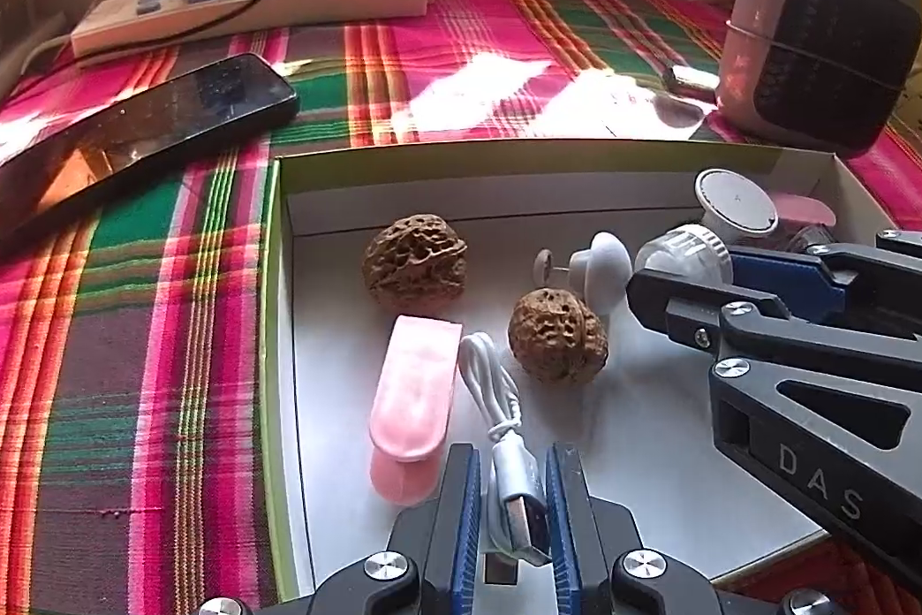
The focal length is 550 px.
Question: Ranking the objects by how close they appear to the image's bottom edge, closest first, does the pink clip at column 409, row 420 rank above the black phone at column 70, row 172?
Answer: yes

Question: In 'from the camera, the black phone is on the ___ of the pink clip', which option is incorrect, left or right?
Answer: right

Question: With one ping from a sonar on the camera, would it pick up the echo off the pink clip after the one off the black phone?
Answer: no

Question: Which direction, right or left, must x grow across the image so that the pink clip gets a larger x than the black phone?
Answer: right

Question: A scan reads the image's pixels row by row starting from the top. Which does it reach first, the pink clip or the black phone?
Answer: the black phone

